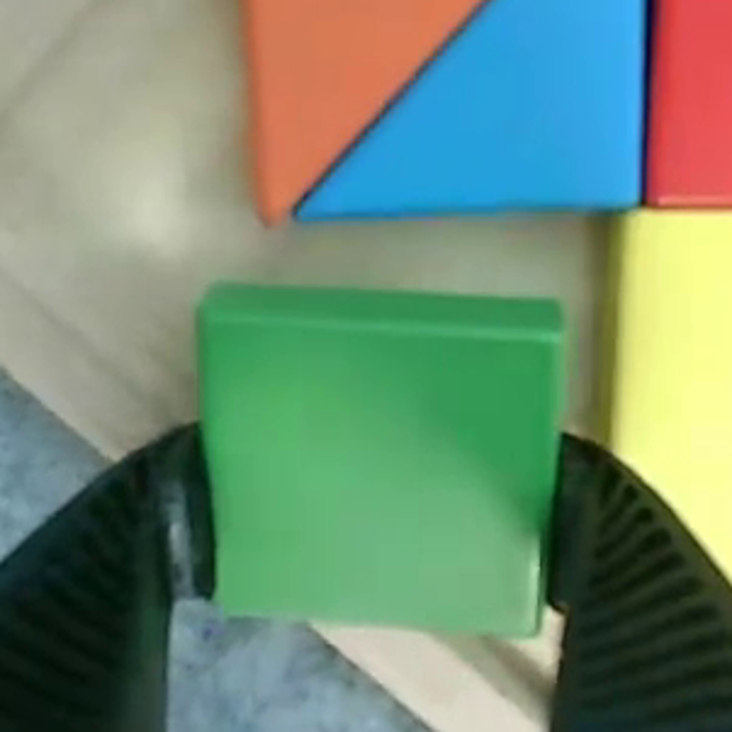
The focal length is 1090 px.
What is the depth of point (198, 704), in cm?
14.0
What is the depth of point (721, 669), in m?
0.086
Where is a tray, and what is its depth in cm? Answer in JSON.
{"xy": [88, 193], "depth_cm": 11.7}
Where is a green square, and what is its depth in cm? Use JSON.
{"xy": [380, 455], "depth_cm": 10.9}
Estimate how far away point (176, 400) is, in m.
0.122
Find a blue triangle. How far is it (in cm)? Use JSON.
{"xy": [526, 86], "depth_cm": 10.6}
